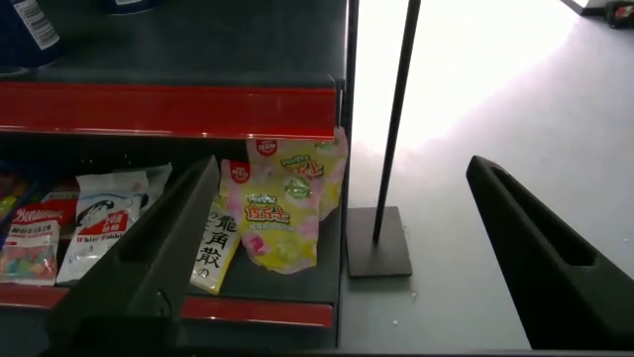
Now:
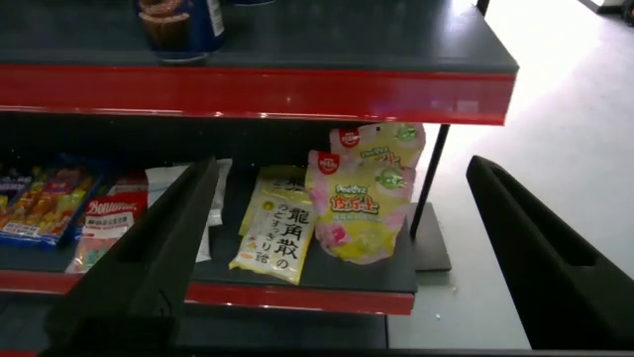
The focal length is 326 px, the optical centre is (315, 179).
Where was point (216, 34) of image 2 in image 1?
[42, 46]
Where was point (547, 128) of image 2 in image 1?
[521, 131]
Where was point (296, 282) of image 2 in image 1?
[216, 291]
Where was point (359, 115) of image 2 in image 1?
[185, 131]
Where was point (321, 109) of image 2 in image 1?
[147, 125]
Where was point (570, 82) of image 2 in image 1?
[547, 85]
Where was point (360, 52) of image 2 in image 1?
[190, 65]
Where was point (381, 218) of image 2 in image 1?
[294, 228]
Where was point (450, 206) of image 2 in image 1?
[416, 211]
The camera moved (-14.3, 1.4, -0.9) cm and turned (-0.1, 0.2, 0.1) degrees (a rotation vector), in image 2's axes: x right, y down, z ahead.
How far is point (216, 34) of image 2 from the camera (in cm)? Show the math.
Same point in image 1: (42, 46)
Lens distortion: small
Without the rotation = (42, 46) rotated by (0.1, -0.2, -0.1) degrees = (40, 45)
Disparity in x = 40 - 216 = -176 px
Pixels from centre = 40 - 315 = -275 px
Depth = (focal length * move right - pixels from centre * move ahead) / disparity = (326 * (-14.3) - (-275) * (-0.9)) / (-176) = (-4661.8 - 247.5) / (-176) = -4909.3 / (-176) = 27.9 cm
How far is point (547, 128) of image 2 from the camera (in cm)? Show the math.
Same point in image 1: (521, 131)
Lens distortion: small
Without the rotation = (521, 131) rotated by (0.1, -0.2, -0.1) degrees = (519, 130)
Disparity in x = 519 - 547 = -28 px
Pixels from centre = 519 - 315 = 204 px
Depth = (focal length * move right - pixels from centre * move ahead) / disparity = (326 * (-14.3) - 204 * (-0.9)) / (-28) = (-4661.8 - (-183.6)) / (-28) = -4478.2 / (-28) = 159.9 cm
